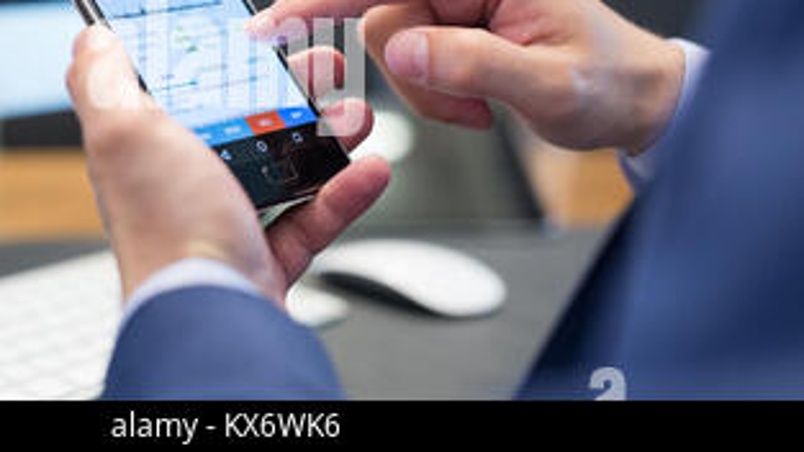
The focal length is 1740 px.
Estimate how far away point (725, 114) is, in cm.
46.0
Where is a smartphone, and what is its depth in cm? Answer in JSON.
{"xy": [175, 14], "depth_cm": 66.4}
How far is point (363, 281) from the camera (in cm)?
81.3
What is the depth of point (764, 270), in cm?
46.7
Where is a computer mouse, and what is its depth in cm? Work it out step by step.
Position in the image: (417, 276)
Endpoints: (319, 258), (504, 294)
Apparent size = sqrt((504 - 319)**2 + (294 - 258)**2) = 188 px
True size ~ 8.8 cm
Distance = focal length * true size / apparent size = 1740 * 8.8 / 188 = 81.4 cm
